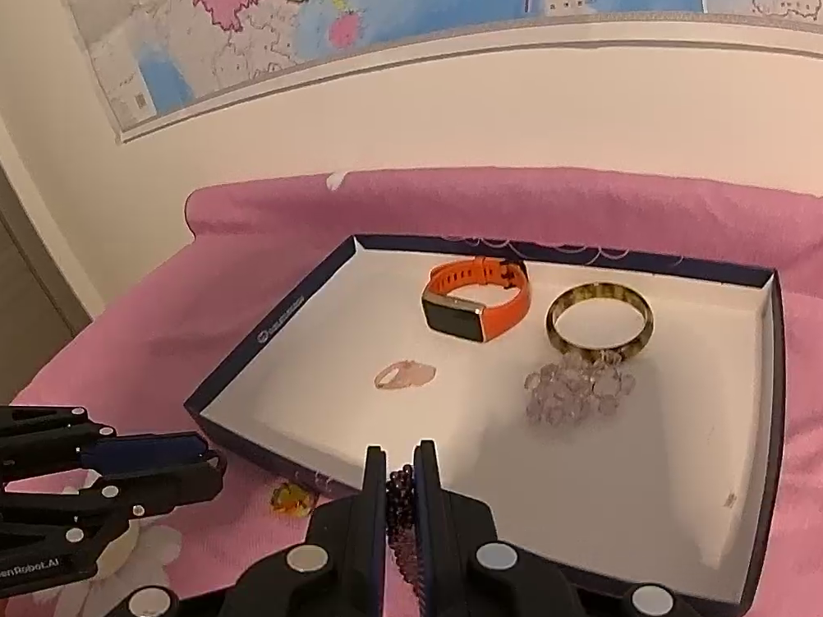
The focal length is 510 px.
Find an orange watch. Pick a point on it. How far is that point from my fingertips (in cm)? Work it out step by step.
Where the fingertips would meet: pixel (399, 475), depth: about 12.9 cm
Orange watch: pixel (463, 319), depth: about 28.6 cm
Forward = object depth - fingertip depth = 28.6 - 12.9 = 15.7 cm
Right of the fingertips: about 3.8 cm
Down from the fingertips: about -4.7 cm
Distance = sqrt(forward^2 + right^2 + down^2) = sqrt(15.7^2 + 3.8^2 + (-4.7)^2) = 16.8 cm
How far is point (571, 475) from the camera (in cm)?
20.8
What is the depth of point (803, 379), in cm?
19.4
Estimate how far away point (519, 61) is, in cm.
31.1
